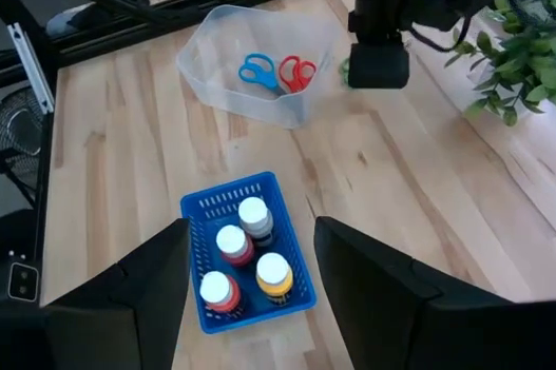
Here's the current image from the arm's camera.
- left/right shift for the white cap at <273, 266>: right 2.9 cm
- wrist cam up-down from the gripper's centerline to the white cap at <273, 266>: down 12.1 cm
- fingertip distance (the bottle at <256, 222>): 21.7 cm
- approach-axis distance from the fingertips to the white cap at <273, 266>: 15.6 cm
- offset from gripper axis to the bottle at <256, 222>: right 1.6 cm and down 9.8 cm
